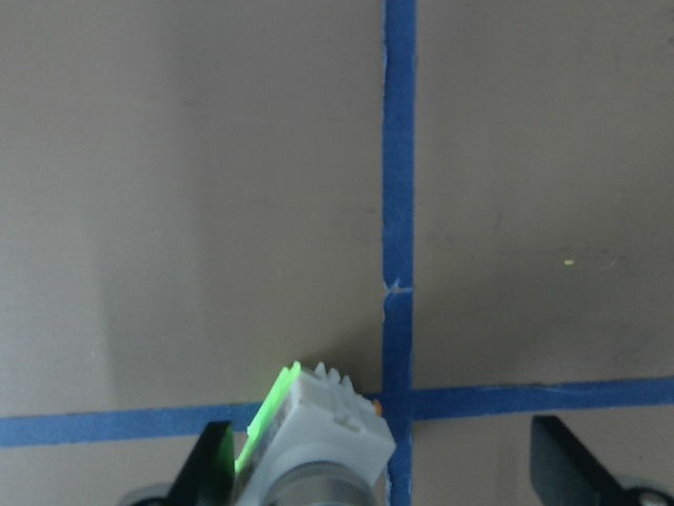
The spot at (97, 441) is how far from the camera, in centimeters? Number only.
15.4
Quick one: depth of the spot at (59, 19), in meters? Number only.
0.134
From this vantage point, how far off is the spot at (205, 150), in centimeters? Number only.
14.4
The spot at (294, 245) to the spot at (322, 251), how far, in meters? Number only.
0.009
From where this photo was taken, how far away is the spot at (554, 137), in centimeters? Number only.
15.4
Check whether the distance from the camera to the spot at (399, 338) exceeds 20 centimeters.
No
